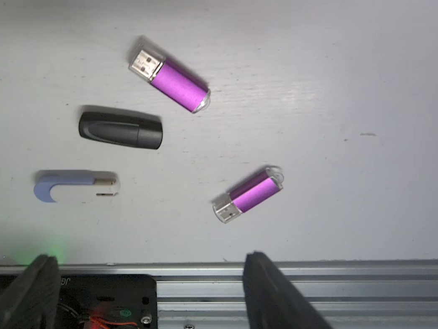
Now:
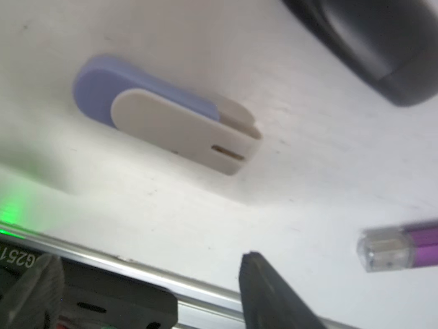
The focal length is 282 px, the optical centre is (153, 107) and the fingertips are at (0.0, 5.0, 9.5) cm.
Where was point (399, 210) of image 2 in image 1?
[217, 184]
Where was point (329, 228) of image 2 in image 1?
[193, 206]
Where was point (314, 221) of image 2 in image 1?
[182, 206]
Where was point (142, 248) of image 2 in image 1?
[115, 254]
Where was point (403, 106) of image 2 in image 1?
[157, 148]
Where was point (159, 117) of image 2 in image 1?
[70, 191]
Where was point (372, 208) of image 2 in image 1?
[203, 189]
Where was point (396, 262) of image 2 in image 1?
[232, 211]
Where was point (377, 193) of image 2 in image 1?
[197, 181]
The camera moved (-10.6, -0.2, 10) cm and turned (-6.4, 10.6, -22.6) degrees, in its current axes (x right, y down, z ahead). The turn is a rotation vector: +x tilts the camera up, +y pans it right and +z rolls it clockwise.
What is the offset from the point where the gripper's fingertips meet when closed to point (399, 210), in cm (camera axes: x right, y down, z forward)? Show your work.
In image 1: (217, 184)
Lens distortion: small
With the camera's turn undone = (217, 184) rotated by (6.4, -10.6, 22.6) degrees = (137, 159)
Parallax in x = 137 - 399 = -262 px
Pixels from centre = 137 - 153 = -16 px
Depth = (focal length * move right - pixels from centre * move ahead) / parallax = (282 * (-10.6) - (-16) * 10) / (-262) = (-2989.2 - (-160)) / (-262) = -2829.2 / (-262) = 10.8 cm
Right of the camera: about 9.4 cm
Down from the camera: about 3.7 cm
From the fingertips = (right, down, depth) - fingertips = (9.4, 3.7, 10.8) - (0.0, 5.0, 9.5) = (9.4, -1.3, 1.3) cm
Between the fingers? no
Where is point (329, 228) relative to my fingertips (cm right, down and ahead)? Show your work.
In image 1: (193, 206)
Lens distortion: small
With the camera's turn undone = (193, 206) rotated by (6.4, -10.6, 22.6) degrees = (108, 170)
Parallax in x = 108 - 329 = -221 px
Pixels from centre = 108 - 153 = -45 px
Depth = (focal length * move right - pixels from centre * move ahead) / parallax = (282 * (-10.6) - (-45) * 10) / (-221) = (-2989.2 - (-450)) / (-221) = -2539.2 / (-221) = 11.5 cm
Right of the camera: about 7.2 cm
Down from the camera: about 4.6 cm
From the fingertips = (right, down, depth) - fingertips = (7.2, 4.6, 11.5) - (0.0, 5.0, 9.5) = (7.2, -0.4, 2.0) cm
Between the fingers? no
